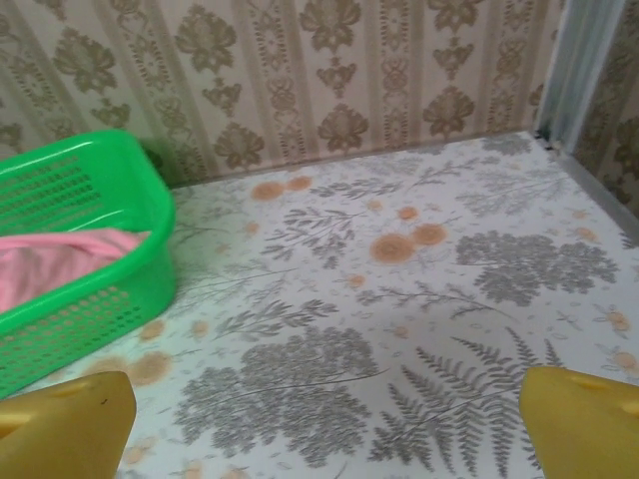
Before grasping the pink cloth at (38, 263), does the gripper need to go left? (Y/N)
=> Y
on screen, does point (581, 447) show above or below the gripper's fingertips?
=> below
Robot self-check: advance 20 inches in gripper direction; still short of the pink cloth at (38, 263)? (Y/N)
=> N
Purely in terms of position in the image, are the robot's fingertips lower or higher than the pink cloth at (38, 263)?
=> lower
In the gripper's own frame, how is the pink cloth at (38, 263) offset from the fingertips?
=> 10.5 inches to the left / 4.0 inches down / 9.9 inches forward
